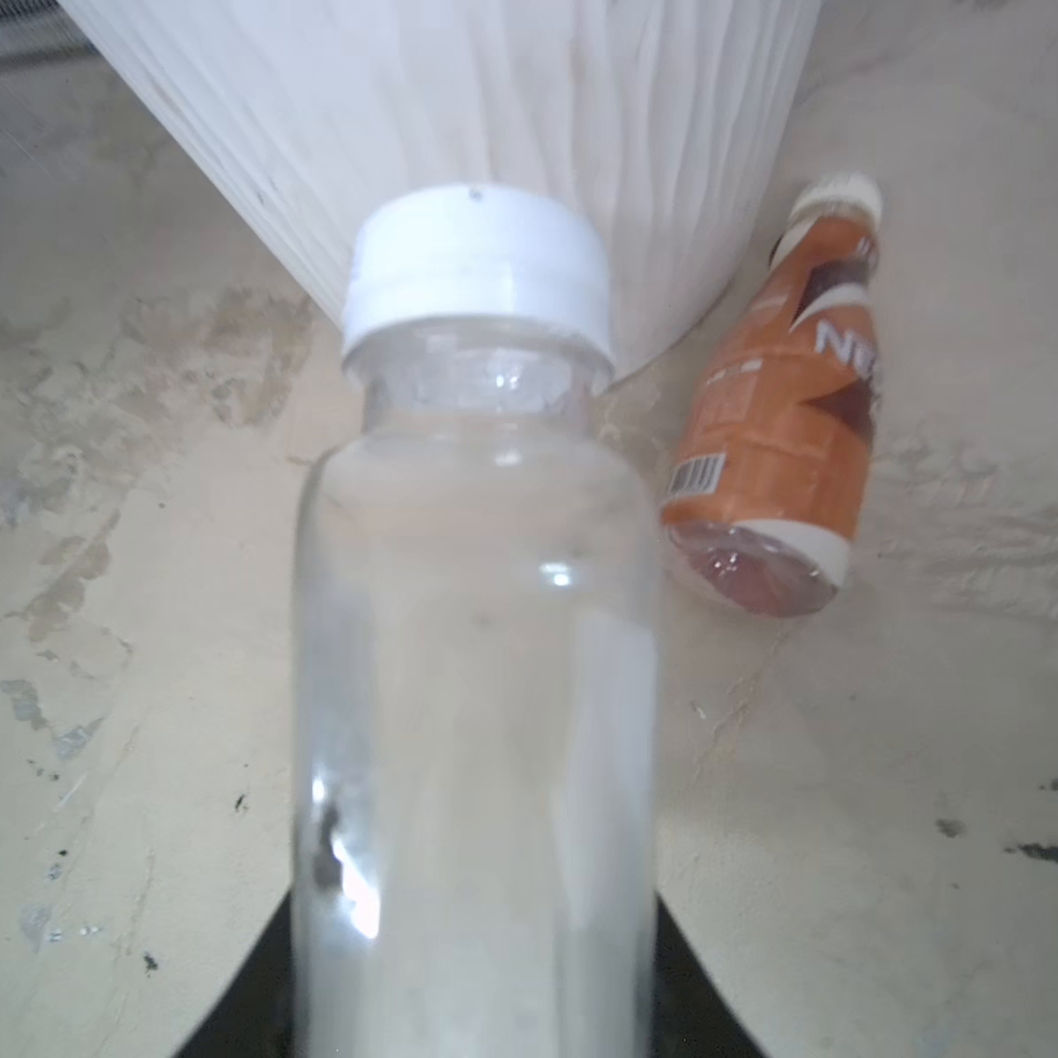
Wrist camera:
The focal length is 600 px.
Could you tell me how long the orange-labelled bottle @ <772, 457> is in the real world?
16.2 cm
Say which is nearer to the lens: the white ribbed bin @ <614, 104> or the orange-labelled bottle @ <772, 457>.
the white ribbed bin
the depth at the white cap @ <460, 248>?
7.1 cm
